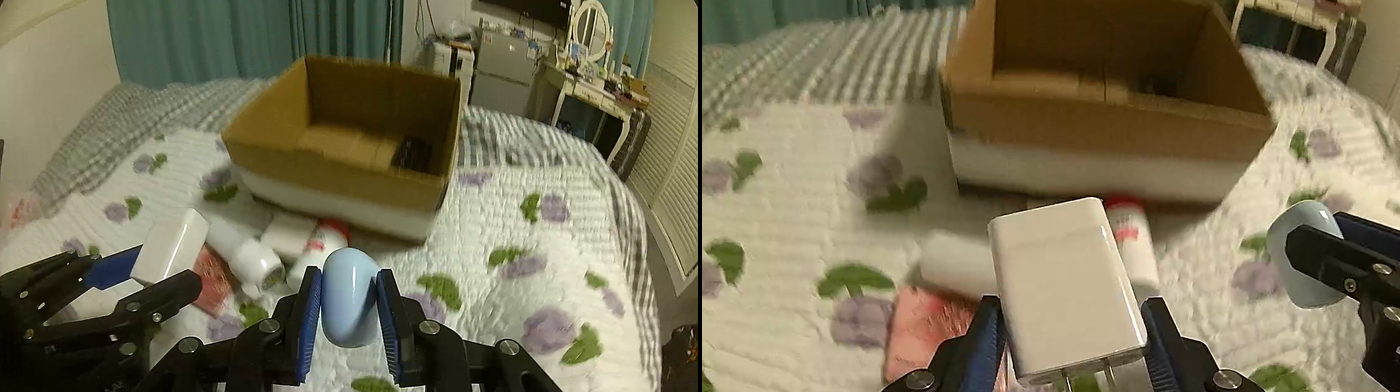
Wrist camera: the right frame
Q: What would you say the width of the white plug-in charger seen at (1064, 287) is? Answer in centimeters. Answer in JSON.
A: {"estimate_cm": 4}
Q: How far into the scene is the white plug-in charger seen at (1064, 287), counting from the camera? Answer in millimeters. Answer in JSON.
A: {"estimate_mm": 108}
